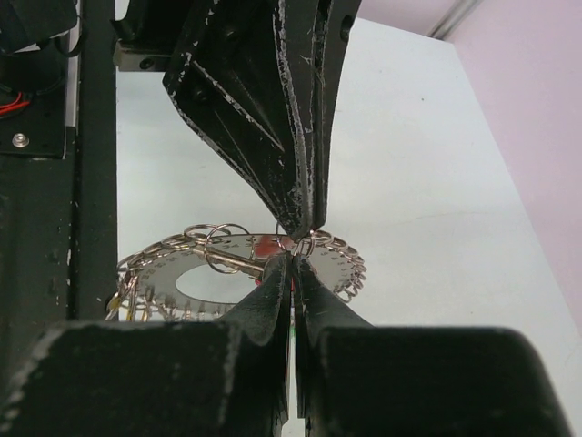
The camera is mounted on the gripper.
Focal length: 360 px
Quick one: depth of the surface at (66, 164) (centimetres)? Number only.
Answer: 37.2
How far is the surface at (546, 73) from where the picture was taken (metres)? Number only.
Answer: 0.631
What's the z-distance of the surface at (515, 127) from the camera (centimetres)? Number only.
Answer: 68.7
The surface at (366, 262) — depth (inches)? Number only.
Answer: 19.0
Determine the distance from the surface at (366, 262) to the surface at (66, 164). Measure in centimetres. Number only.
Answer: 37.4
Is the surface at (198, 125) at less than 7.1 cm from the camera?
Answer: No
